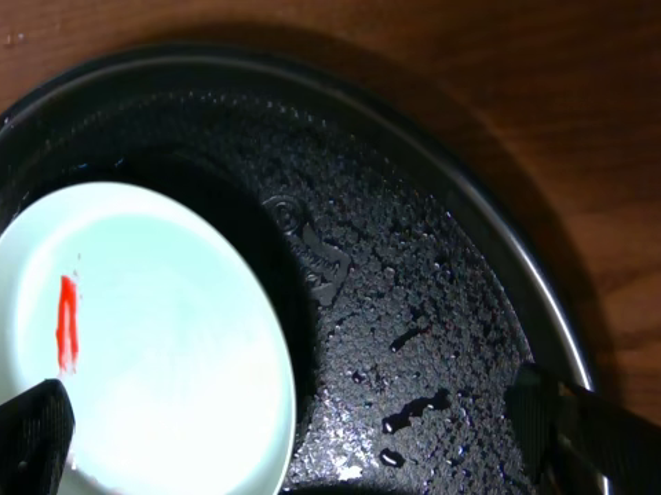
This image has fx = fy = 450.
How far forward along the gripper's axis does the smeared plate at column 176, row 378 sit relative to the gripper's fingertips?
The smeared plate at column 176, row 378 is 10.0 cm ahead.
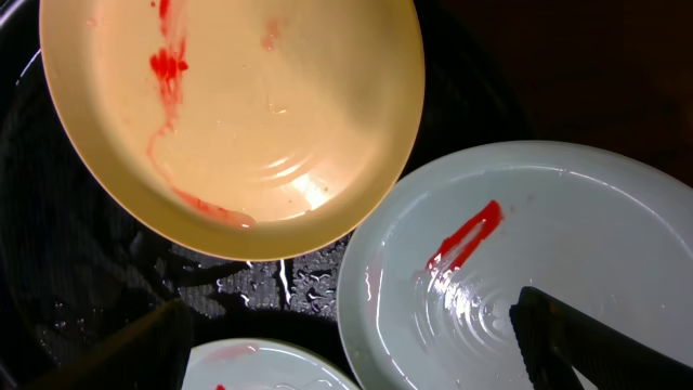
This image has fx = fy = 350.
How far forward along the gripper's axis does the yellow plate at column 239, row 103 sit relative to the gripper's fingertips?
The yellow plate at column 239, row 103 is 11.5 cm ahead.
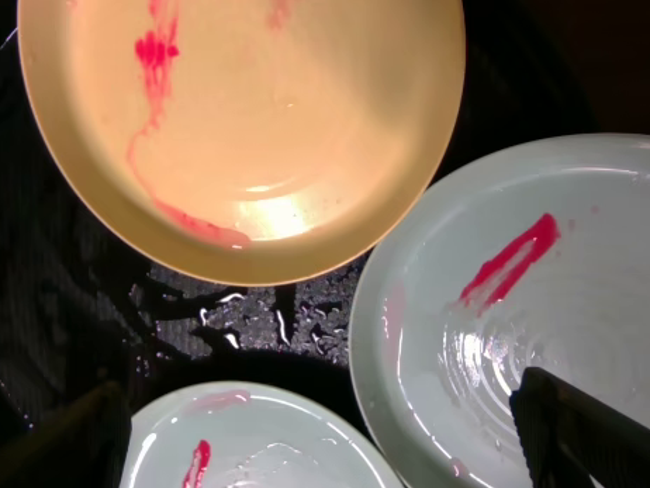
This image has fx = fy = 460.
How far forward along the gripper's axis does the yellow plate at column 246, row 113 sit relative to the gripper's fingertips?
The yellow plate at column 246, row 113 is 13.7 cm ahead.
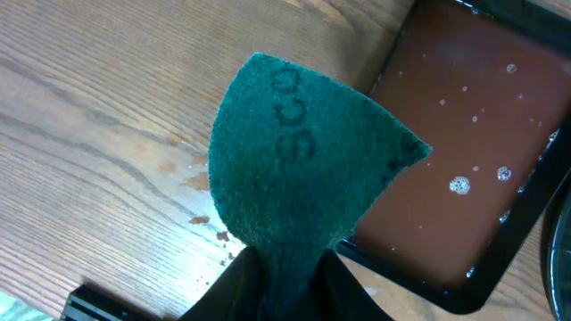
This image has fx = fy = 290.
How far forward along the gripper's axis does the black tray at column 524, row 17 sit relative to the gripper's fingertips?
The black tray at column 524, row 17 is 22.2 cm ahead.
